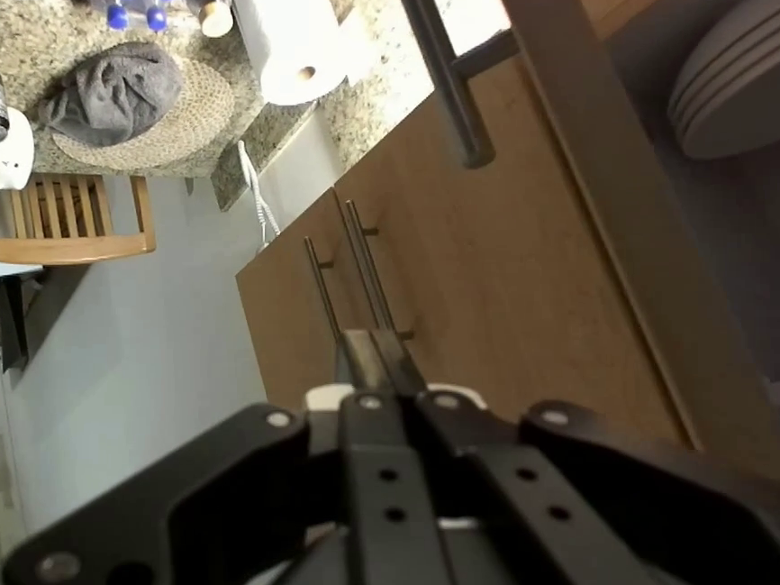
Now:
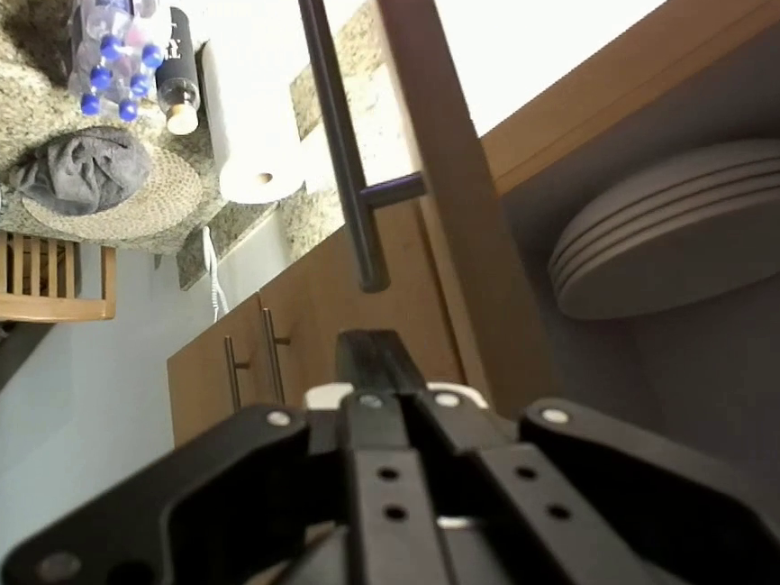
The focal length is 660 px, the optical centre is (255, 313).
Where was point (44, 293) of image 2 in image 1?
[82, 233]
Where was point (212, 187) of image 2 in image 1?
[243, 96]
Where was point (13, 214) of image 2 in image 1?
[45, 154]
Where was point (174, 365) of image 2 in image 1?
[244, 280]
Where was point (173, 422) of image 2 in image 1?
[252, 341]
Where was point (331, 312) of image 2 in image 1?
[423, 192]
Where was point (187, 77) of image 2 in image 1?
out of view
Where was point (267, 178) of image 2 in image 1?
[310, 72]
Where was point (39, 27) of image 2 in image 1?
out of view
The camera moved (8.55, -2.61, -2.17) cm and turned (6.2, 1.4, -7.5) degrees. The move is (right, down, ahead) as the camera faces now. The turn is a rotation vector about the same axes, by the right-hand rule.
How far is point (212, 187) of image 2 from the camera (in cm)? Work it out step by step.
In image 1: (243, 96)
Lens distortion: small
Corrected for the turn = (243, 96) rotated by (-6.2, -1.4, 7.5) degrees = (251, 172)
Parallax in x = 251 - 212 = 39 px
Pixels from centre = 251 - 255 = -4 px
Depth = (focal length * move right - pixels from centre * move ahead) / parallax = (660 * 8.55 - (-4) * (-2.17)) / 39 = (5643 - 8.68) / 39 = 5634.32 / 39 = 144.5 cm
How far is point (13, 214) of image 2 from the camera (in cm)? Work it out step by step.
In image 1: (45, 154)
Lens distortion: small
Corrected for the turn = (45, 154) rotated by (-6.2, -1.4, 7.5) degrees = (50, 200)
Parallax in x = 50 - 13 = 37 px
Pixels from centre = 50 - 255 = -205 px
Depth = (focal length * move right - pixels from centre * move ahead) / parallax = (660 * 8.55 - (-205) * (-2.17)) / 37 = (5643 - 444.85) / 37 = 5198.15 / 37 = 140.5 cm
